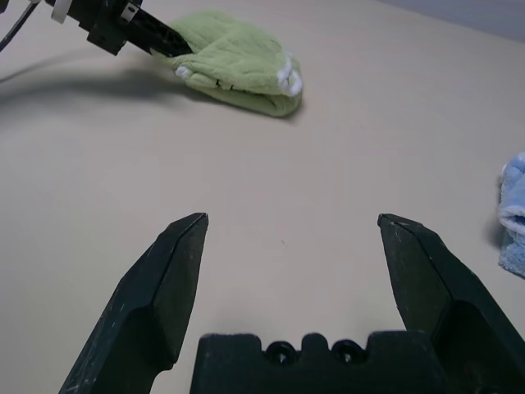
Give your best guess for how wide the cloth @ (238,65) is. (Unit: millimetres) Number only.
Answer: 133
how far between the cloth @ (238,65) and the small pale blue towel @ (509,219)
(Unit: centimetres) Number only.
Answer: 26.4
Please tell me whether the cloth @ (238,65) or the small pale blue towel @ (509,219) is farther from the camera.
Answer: cloth
